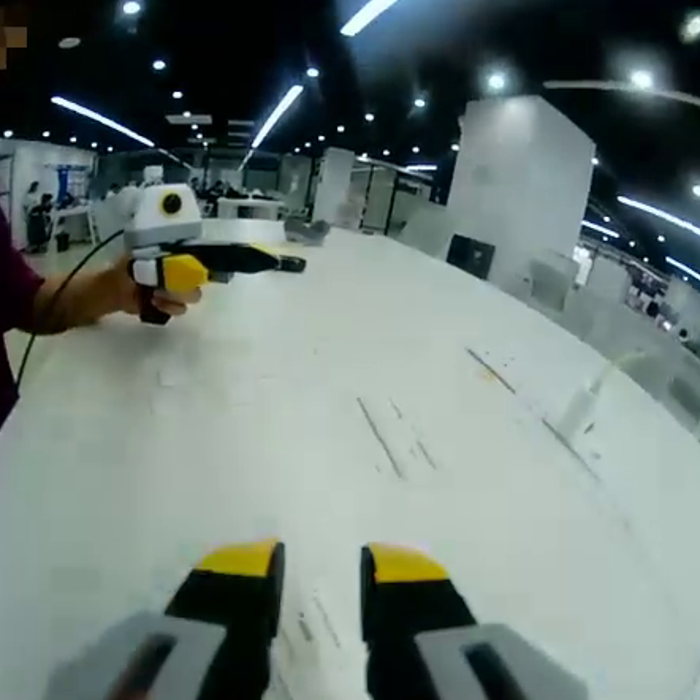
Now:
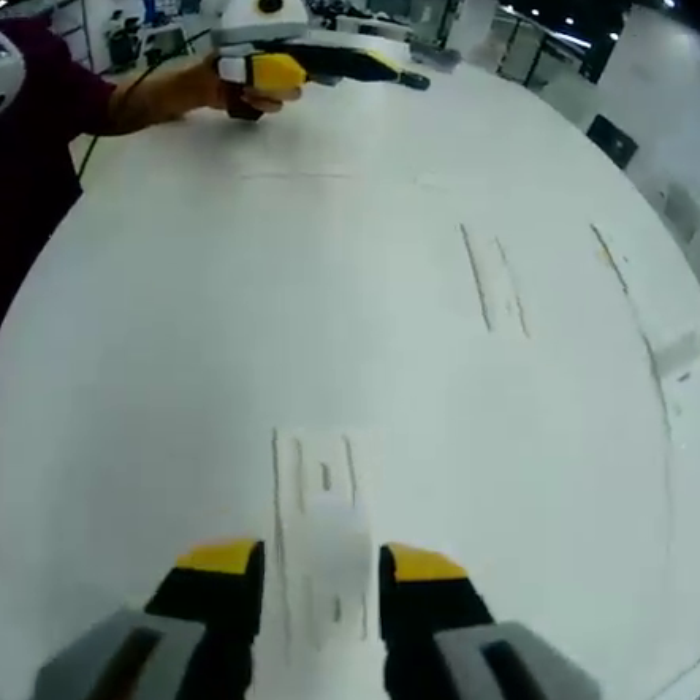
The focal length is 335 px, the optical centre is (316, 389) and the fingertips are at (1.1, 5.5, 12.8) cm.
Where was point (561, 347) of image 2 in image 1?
[467, 466]
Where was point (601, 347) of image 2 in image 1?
[501, 448]
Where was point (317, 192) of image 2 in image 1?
[225, 392]
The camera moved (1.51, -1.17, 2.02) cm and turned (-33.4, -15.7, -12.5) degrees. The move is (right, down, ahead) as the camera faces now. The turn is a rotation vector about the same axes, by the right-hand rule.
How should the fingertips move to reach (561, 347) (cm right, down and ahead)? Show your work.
Match in image 1: (467, 466)
Lens distortion: too large to triangulate
Depth by eye ≈ 18.6 cm
Right of the camera ≈ 17.0 cm
Down from the camera ≈ -2.9 cm
Offset = (right, down, depth) − fingertips = (17.0, -2.9, 18.6) − (1.1, 5.5, 12.8) = (15.9, -8.4, 5.8) cm
Between the fingers? no
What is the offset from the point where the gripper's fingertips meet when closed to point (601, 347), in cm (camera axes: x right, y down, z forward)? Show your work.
Match in image 1: (501, 448)
Lens distortion: too large to triangulate
Depth by eye ≈ 19.4 cm
Right of the camera ≈ 22.8 cm
Down from the camera ≈ -3.3 cm
Offset = (right, down, depth) − fingertips = (22.8, -3.3, 19.4) − (1.1, 5.5, 12.8) = (21.7, -8.8, 6.6) cm
Between the fingers? no
